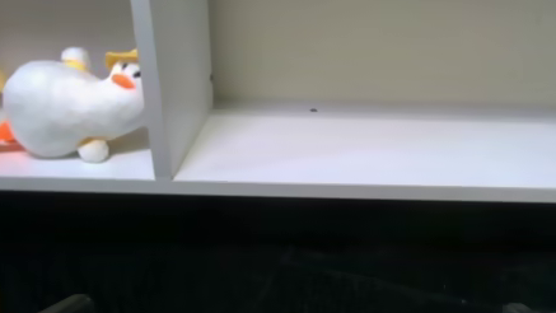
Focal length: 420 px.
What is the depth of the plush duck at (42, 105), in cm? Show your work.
Physical span ≈ 7.4 cm
Edges: (41, 157), (43, 61)
Apparent span = sqrt((43 - 41)^2 + (157 - 61)^2) = 96 px
Depth = focal length * physical span / apparent span = 420 * 7.4 / 96 = 32.4 cm
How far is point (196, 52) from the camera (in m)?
0.37
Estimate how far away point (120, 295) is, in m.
0.33
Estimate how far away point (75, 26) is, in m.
0.43
